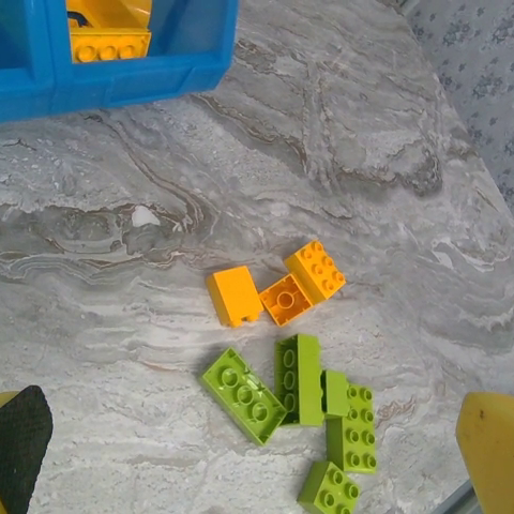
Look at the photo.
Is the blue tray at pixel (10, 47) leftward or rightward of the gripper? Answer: left
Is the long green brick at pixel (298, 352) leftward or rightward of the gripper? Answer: right
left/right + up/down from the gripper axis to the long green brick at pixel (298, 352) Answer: 3.8 centimetres right; 12.7 centimetres down
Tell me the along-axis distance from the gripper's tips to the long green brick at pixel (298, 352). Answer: approximately 18.4 centimetres
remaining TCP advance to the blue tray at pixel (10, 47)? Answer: approximately 22.3 centimetres
